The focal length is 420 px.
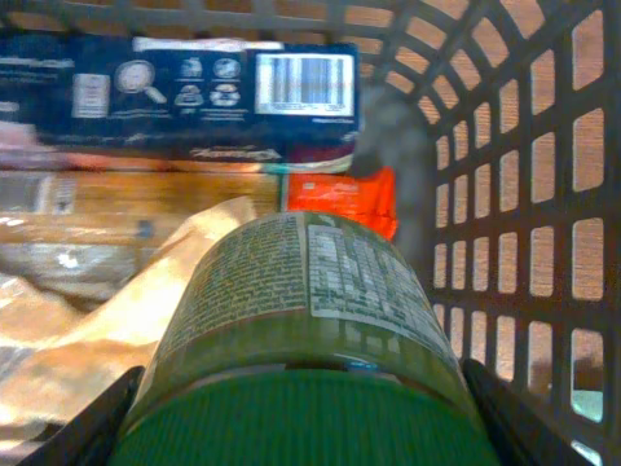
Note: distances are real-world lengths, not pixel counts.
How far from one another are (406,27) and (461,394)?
0.199m

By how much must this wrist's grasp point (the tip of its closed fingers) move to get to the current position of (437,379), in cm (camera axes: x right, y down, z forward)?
(2.1, -1.0, -2.6)

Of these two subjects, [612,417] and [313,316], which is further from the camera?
[612,417]

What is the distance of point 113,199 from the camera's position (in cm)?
24.3

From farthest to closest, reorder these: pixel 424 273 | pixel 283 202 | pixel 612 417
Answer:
pixel 424 273
pixel 283 202
pixel 612 417

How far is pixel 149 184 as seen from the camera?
0.804 feet

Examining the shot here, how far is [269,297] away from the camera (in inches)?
2.94

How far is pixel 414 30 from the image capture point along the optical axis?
0.216 metres

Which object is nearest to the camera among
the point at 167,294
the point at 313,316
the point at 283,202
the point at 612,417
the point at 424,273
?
the point at 313,316

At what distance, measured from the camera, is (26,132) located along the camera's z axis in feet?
0.674

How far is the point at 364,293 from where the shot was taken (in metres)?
0.078

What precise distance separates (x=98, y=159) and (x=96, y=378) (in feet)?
0.384

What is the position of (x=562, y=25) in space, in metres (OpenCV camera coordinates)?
(0.088, -0.073, 0.146)

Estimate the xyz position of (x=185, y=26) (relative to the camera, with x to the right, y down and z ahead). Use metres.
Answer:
(-0.069, -0.114, 0.230)

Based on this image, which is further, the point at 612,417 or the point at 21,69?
the point at 21,69

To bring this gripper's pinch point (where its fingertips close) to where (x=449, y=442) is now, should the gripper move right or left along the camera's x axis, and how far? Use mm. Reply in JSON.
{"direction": "right", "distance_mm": 20}

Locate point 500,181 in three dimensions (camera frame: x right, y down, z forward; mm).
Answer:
(86, -23, 190)

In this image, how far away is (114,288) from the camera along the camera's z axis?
0.237m

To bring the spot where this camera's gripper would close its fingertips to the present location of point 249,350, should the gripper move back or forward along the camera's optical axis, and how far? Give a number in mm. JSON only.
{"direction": "back", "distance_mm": 30}

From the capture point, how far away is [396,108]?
10.81 inches

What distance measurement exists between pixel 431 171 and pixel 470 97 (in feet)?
0.203

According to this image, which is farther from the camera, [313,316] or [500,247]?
[500,247]

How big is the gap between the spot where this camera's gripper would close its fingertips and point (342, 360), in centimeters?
3.6

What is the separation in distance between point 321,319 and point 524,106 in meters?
0.148

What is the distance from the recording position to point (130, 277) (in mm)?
238

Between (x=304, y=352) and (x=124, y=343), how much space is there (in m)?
0.190

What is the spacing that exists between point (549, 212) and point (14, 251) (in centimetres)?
27.1
